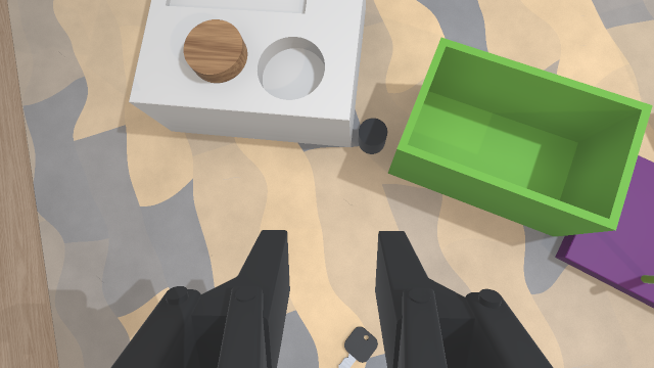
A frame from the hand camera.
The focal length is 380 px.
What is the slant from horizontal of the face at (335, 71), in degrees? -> 0°
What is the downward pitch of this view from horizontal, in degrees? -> 78°
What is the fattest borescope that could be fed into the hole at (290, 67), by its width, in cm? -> 5.0 cm
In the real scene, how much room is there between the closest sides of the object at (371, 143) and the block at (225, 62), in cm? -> 0.6 cm
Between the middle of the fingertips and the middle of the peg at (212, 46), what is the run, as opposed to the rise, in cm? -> 17.6 cm
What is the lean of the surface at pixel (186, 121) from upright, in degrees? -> 0°
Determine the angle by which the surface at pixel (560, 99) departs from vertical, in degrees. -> 0°
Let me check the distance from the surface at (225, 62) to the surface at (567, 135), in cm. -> 27.7 cm
